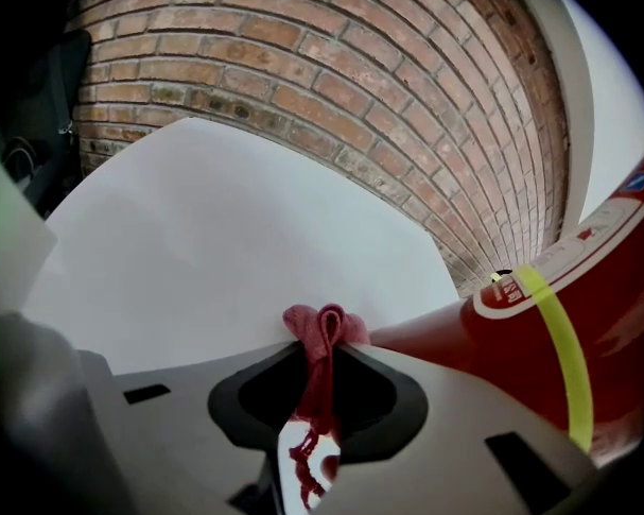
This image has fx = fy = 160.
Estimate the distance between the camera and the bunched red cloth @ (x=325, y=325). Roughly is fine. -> 103 millimeters.
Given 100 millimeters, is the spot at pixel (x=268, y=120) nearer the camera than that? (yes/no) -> No.
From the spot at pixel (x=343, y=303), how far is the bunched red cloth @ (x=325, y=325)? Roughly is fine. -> 86 millimeters.
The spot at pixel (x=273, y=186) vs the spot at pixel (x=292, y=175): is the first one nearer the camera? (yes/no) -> Yes.
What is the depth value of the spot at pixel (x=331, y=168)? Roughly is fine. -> 377 millimeters.
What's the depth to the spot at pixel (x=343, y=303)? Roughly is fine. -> 186 millimeters.
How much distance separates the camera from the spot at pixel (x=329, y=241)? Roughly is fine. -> 233 millimeters.
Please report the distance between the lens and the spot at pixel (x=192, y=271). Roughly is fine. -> 118 millimeters.
